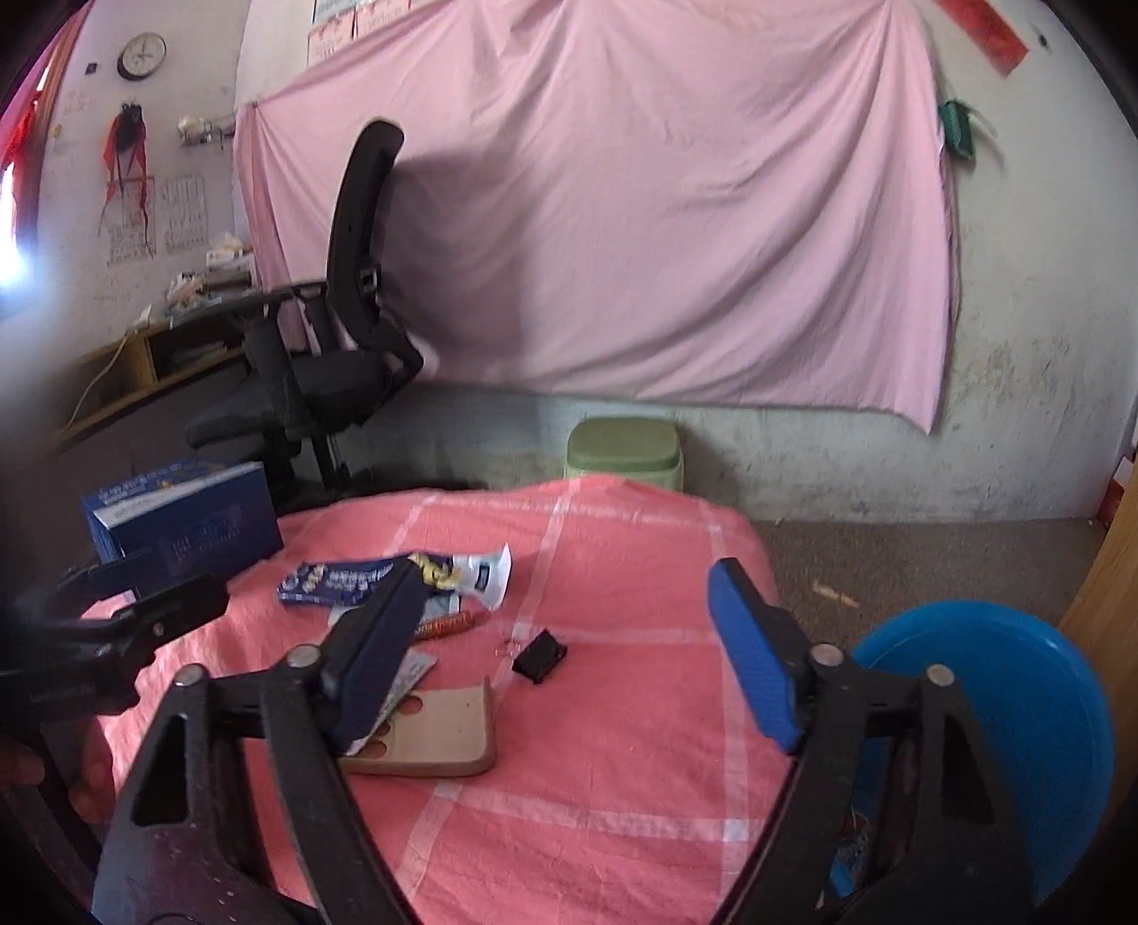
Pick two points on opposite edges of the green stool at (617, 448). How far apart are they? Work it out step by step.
True size ~ 23.6 cm
Edge pixels: (568, 442), (682, 456)
Apparent size = sqrt((682 - 568)**2 + (456 - 442)**2) = 115 px
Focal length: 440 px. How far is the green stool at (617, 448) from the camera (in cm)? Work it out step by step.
Distance from the camera = focal length * true size / apparent size = 440 * 23.6 / 115 = 90.3 cm
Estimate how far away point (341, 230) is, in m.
0.614
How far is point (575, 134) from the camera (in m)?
0.776
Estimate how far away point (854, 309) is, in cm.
77.6
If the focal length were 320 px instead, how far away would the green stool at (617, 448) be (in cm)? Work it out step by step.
Distance from the camera = focal length * true size / apparent size = 320 * 23.6 / 115 = 65.7 cm
